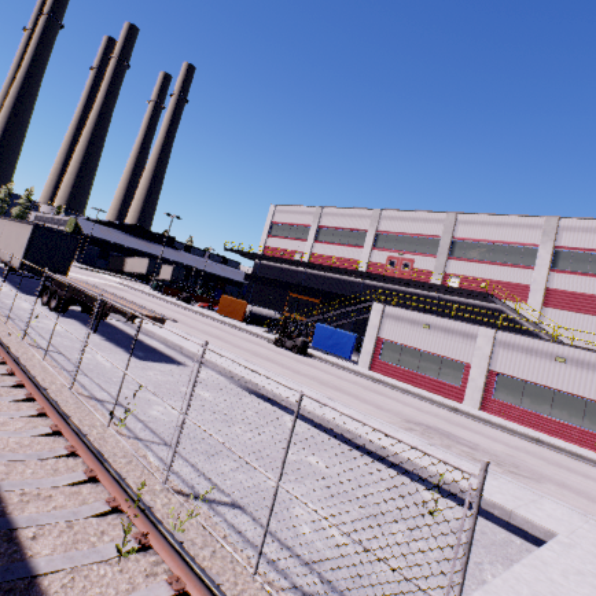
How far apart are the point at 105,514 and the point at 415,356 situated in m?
27.9

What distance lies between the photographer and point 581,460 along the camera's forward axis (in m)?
21.2

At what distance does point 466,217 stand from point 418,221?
14.9 ft

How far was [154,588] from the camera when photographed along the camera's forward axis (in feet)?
14.7

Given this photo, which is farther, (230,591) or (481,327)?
(481,327)

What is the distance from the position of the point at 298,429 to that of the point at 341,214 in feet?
124

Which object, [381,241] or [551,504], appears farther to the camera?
[381,241]

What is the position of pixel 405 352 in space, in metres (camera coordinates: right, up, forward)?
(7.51, -3.60, 31.88)

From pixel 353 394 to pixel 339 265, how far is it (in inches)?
1067

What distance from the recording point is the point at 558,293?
33.4 metres

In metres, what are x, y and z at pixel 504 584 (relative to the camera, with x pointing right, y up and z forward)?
(2.86, -3.92, 6.77)

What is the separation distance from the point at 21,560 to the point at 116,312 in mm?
14289

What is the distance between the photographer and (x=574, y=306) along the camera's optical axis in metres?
32.6

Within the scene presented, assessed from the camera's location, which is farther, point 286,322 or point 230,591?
point 286,322

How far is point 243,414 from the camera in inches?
522

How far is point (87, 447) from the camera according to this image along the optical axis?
6610 millimetres

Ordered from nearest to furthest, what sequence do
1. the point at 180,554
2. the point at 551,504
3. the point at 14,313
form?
the point at 180,554 < the point at 551,504 < the point at 14,313

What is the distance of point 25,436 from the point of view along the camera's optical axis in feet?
22.2

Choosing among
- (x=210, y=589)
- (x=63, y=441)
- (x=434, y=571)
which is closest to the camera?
(x=210, y=589)

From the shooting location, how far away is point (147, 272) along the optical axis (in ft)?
241

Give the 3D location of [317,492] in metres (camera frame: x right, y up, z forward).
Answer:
(0.37, -3.76, 9.21)

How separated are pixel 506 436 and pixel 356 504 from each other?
1596 centimetres

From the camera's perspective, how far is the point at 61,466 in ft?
20.5
